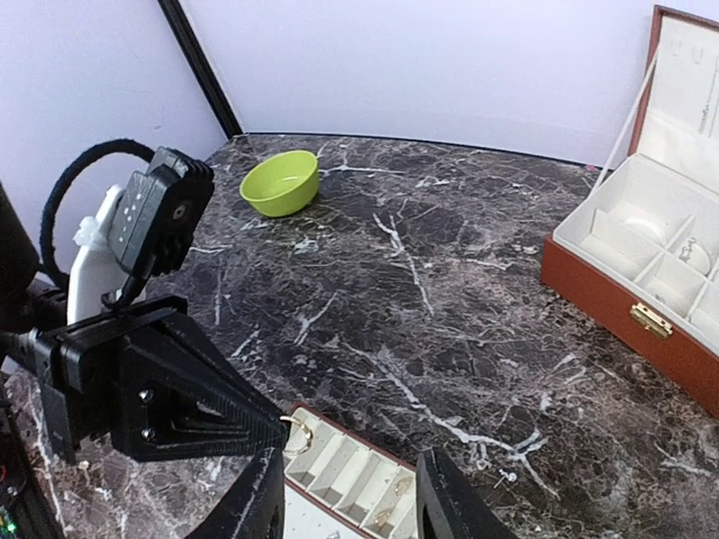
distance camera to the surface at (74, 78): 20.2in
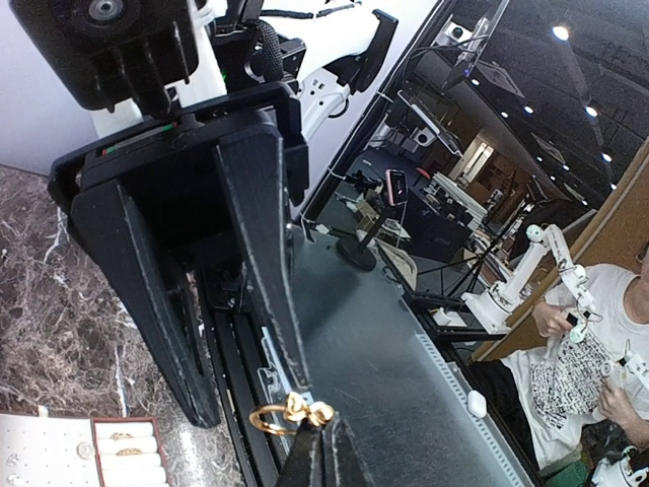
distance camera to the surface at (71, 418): 9.5in
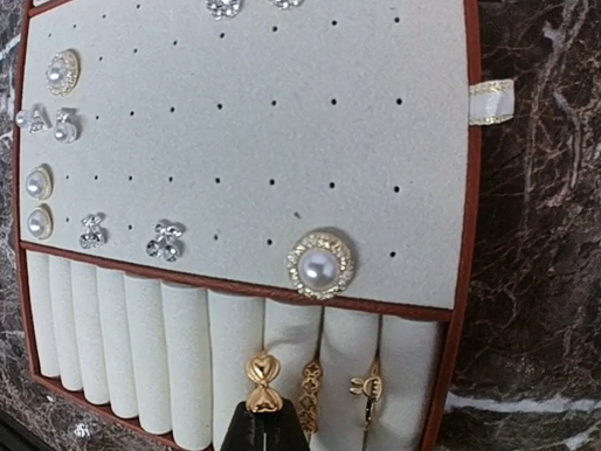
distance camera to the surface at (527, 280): 3.9in
